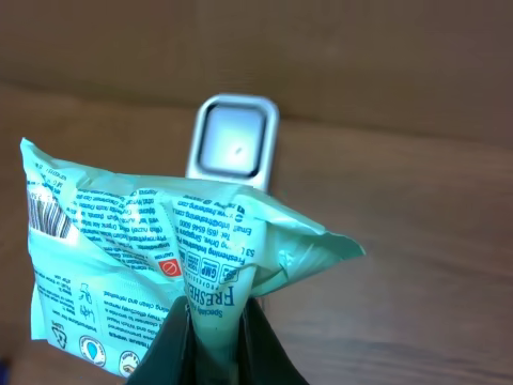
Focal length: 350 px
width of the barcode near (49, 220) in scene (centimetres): 1.0
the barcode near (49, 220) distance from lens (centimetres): 10.5
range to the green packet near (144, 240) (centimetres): 9.2
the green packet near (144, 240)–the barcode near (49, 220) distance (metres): 0.034
